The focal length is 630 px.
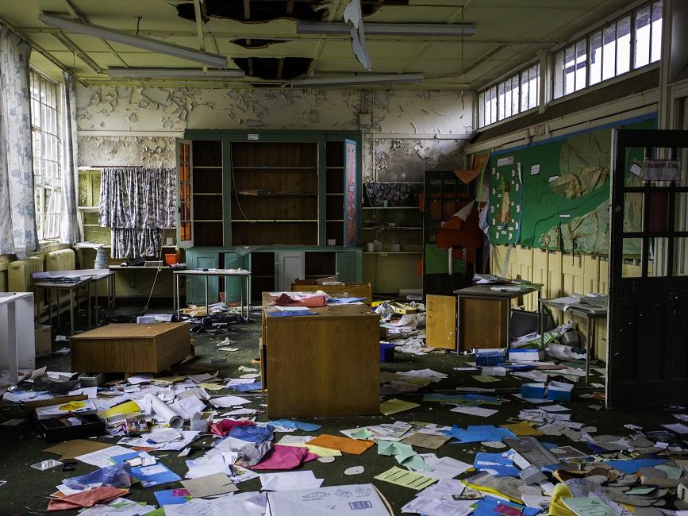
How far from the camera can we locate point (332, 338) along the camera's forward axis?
4531 millimetres

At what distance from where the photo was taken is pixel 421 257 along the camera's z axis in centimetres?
1081

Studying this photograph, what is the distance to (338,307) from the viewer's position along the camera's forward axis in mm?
4926

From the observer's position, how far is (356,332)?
179 inches

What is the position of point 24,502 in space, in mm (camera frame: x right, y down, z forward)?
(-1629, 1250, 3190)

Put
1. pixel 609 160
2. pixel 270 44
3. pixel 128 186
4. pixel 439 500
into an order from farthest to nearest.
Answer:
pixel 128 186, pixel 270 44, pixel 609 160, pixel 439 500

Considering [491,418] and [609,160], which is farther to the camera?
[609,160]

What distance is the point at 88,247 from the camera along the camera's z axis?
32.3 feet

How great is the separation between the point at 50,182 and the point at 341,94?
4.82 meters

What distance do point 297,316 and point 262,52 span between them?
5.31 meters

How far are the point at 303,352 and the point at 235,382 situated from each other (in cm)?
124

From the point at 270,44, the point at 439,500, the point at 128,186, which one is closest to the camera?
the point at 439,500

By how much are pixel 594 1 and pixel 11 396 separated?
6593 mm

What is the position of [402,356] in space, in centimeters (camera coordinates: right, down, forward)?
(61, 103, 656)

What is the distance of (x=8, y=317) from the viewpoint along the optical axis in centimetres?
540

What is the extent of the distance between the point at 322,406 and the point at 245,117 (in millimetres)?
7035

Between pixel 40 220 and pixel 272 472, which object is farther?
pixel 40 220

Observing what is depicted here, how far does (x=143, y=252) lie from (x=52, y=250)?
1.44m

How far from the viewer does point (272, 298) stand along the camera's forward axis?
5408 millimetres

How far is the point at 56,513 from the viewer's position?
10.1 feet

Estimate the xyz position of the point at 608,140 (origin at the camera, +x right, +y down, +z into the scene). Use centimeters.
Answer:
(271, -120, 648)

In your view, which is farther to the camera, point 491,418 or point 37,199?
point 37,199

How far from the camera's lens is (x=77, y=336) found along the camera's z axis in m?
5.47
